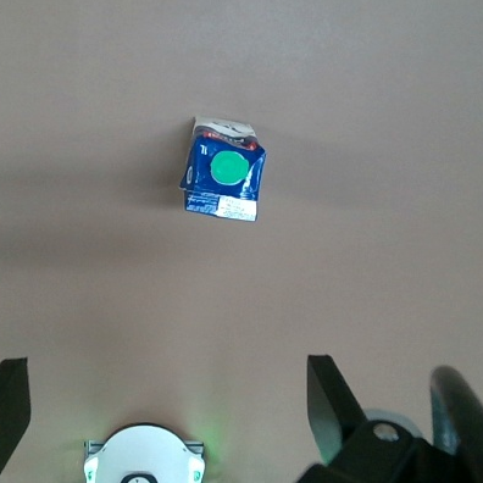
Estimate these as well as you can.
the green cap aperture needed: 4 cm
sensor-to-green cap distance: 45 cm
